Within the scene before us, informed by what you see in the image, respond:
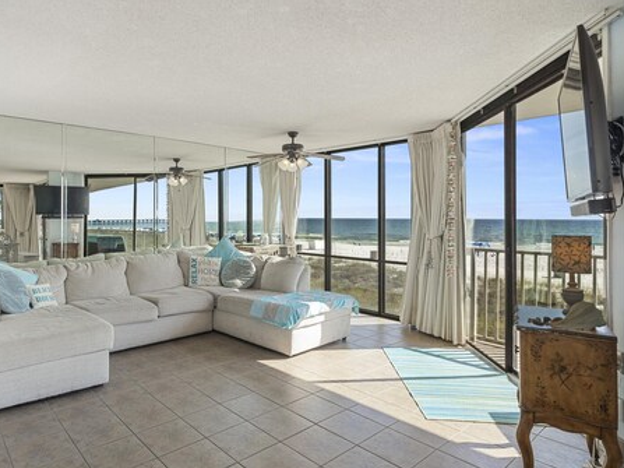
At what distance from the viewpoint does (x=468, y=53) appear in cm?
292

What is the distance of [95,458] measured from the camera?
2200 mm

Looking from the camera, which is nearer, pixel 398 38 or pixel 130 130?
pixel 398 38

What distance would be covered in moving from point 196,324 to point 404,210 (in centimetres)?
317

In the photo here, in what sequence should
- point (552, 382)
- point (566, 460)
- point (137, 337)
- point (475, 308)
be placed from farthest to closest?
point (475, 308) → point (137, 337) → point (566, 460) → point (552, 382)

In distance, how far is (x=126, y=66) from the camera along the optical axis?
9.26ft

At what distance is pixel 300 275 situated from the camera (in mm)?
4913

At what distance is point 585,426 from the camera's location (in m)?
2.13

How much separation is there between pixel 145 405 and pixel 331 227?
13.4 feet

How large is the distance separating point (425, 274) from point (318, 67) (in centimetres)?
310

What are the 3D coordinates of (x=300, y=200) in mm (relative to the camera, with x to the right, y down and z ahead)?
(-215, -544, 6621)

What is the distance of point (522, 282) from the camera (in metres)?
4.41

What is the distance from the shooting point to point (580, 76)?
2.10 m

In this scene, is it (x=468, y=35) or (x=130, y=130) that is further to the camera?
(x=130, y=130)

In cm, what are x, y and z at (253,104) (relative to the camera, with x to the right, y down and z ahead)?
(-58, -126, 392)

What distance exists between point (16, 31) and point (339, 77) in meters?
2.22

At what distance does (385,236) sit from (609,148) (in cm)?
401

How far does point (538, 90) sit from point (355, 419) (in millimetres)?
2794

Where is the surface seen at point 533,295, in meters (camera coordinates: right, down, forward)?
(2.19, 0.61, 4.51)

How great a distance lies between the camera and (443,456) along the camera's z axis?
250cm

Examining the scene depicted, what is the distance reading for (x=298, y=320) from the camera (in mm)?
3947

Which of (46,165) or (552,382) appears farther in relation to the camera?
(46,165)

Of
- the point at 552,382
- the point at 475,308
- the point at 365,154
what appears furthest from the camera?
the point at 365,154
